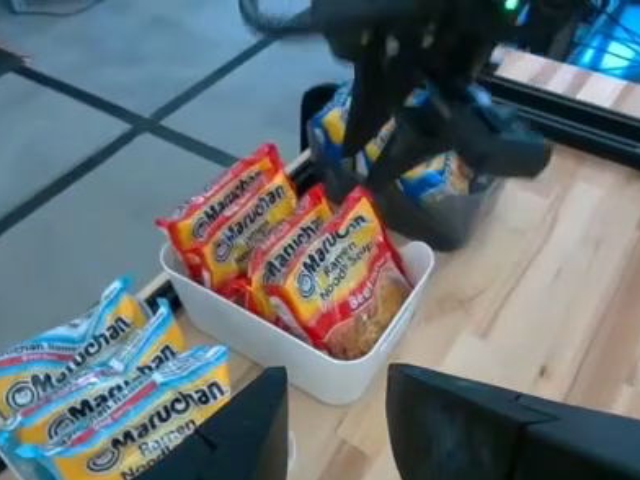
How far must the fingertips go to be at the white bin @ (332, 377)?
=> Around 28.9 centimetres.
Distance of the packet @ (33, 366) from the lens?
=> Around 34.7 centimetres.
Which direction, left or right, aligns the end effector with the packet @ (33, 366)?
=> Left.
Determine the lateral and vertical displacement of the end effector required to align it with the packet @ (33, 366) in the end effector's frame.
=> 17.9 centimetres to the left; 10.5 centimetres down.
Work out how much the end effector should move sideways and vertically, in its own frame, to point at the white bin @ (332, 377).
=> 2.2 centimetres to the right; 13.5 centimetres down.
